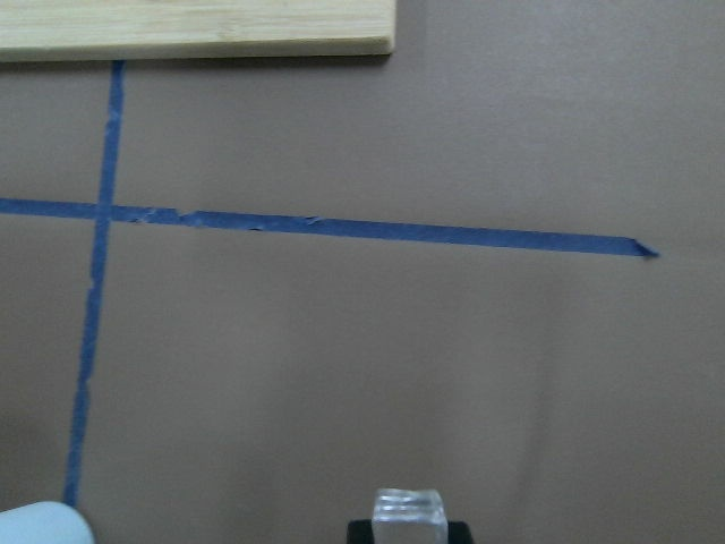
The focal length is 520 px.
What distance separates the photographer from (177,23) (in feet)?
1.01

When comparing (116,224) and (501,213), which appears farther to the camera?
(116,224)

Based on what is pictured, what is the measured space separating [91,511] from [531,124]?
1.106 feet

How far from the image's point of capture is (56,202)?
0.32m

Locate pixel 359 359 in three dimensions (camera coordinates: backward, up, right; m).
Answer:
(-0.296, -0.051, -0.002)

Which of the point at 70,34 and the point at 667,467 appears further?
the point at 70,34

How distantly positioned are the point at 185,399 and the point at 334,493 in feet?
0.33

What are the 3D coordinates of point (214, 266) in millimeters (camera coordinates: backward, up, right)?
(-308, 2, -88)

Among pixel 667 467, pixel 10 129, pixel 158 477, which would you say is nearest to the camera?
pixel 667 467

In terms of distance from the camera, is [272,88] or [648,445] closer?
[648,445]

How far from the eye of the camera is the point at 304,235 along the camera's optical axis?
0.30 m

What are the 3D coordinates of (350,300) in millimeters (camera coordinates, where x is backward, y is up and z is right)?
(-299, -17, -8)

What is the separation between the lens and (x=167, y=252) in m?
0.31

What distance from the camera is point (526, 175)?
11.60 inches

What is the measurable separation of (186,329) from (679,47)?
0.32m

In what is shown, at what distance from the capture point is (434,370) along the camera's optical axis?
29.2 cm

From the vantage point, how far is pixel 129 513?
300 millimetres

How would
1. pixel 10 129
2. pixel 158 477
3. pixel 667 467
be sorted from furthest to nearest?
1. pixel 10 129
2. pixel 158 477
3. pixel 667 467

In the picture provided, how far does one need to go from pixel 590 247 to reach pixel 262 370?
0.20 meters

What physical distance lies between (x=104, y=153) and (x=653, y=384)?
0.34m

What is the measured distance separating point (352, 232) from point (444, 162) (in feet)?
0.22

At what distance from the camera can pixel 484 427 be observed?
28.7 centimetres

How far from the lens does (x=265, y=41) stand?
300 mm
